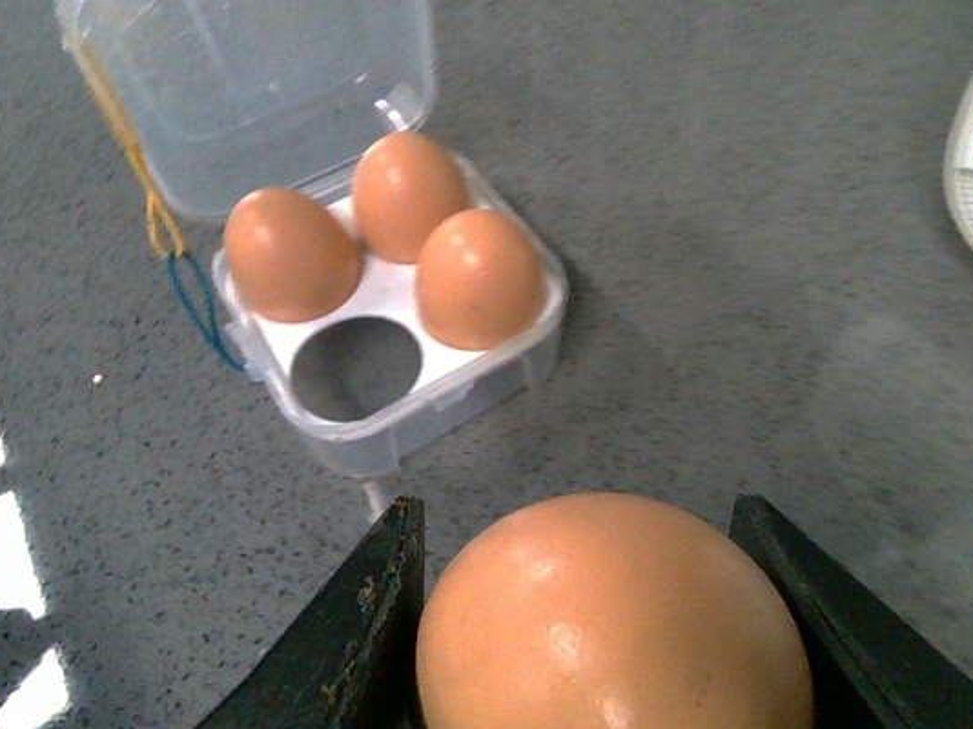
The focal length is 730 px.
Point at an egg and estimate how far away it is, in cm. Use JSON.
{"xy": [605, 642], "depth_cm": 6.7}
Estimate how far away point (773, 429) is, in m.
0.242
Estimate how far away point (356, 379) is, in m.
0.243
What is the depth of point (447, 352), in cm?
22.4
